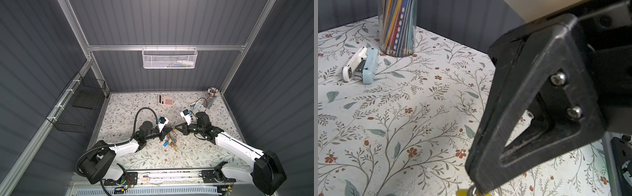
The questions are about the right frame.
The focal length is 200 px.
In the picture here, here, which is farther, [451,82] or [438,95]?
[451,82]

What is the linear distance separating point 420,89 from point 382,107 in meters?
0.089

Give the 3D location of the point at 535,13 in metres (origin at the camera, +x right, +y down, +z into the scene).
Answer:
(0.037, -0.049, 0.129)

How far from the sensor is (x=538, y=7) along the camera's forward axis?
0.408 ft

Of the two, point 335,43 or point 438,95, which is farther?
point 335,43

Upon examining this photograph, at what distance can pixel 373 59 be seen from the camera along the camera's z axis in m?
0.428

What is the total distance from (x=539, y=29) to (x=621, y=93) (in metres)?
0.053

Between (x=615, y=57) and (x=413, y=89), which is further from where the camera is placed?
(x=413, y=89)

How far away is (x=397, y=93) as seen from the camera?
0.404 metres

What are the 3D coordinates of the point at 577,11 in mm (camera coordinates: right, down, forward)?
(54, -43, 112)

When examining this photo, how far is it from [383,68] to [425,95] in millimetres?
125

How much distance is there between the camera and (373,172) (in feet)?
0.893

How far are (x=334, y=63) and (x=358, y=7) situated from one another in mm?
281

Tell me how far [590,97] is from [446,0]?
639 mm

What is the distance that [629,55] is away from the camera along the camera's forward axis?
9.4 cm

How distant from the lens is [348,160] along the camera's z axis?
27.6 cm

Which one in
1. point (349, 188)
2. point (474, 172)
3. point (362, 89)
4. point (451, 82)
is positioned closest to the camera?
point (474, 172)

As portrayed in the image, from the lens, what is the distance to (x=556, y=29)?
9.8 cm

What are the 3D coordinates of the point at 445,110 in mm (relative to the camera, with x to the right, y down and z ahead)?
(-59, 23, 399)

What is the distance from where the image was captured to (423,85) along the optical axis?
17.45 inches

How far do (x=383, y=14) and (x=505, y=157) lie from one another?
1.532 feet

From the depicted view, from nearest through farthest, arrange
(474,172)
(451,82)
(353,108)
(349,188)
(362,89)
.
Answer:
(474,172)
(349,188)
(353,108)
(362,89)
(451,82)

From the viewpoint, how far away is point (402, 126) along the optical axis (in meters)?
0.345
